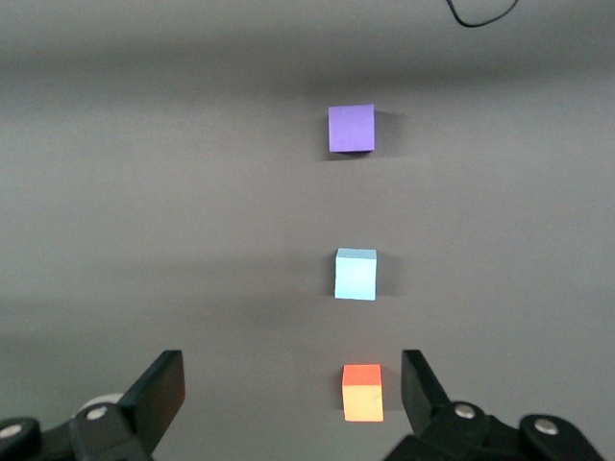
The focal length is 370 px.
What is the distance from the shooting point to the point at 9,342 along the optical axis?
0.718 metres

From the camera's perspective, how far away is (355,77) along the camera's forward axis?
54.5 cm

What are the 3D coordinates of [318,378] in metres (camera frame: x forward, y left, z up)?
(0.642, -0.015, -0.255)

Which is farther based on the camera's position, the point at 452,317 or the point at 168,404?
the point at 452,317

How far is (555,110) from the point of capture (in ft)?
1.697

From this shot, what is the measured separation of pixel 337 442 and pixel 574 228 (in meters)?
0.524

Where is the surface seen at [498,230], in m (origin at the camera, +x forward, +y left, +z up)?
(0.557, -0.283, 0.003)

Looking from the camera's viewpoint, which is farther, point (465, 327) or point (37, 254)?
point (37, 254)

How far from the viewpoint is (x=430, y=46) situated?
0.524m

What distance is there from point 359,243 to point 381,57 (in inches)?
10.94

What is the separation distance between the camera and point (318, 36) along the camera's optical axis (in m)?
0.541

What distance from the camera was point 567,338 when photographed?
572mm

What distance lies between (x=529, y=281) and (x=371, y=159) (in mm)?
306

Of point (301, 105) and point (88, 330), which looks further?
point (88, 330)

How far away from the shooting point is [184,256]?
634 mm

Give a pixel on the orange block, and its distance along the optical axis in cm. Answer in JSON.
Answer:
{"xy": [362, 393], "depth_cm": 57.4}

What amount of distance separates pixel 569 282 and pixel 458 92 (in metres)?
0.331

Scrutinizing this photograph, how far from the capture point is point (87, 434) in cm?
9.9
